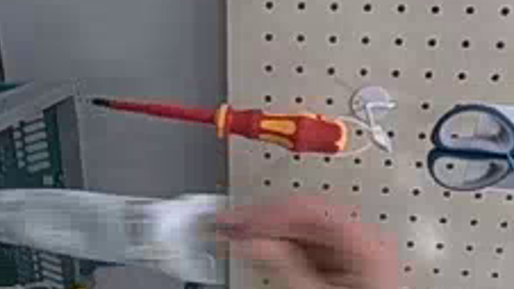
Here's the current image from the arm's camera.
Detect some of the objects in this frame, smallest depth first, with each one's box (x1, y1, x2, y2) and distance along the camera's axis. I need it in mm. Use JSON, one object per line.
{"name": "red screwdriver", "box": [91, 98, 348, 155], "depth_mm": 378}
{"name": "white hook", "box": [350, 86, 396, 152], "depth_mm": 449}

